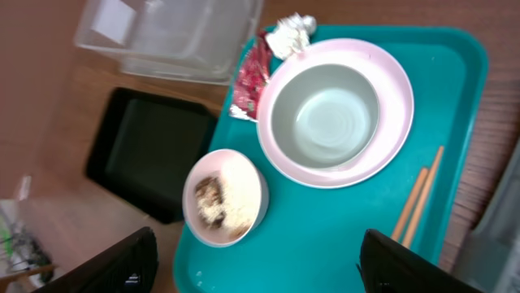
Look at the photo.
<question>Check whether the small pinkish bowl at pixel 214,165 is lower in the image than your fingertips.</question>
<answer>no</answer>
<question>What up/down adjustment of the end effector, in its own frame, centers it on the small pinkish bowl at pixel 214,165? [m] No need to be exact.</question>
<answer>down 0.11 meters</answer>
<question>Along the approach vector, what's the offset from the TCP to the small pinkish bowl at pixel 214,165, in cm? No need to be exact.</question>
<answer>25 centimeters</answer>
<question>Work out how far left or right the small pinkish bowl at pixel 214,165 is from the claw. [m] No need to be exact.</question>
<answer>left 0.06 meters</answer>
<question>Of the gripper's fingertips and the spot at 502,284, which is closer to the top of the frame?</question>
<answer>the gripper's fingertips</answer>
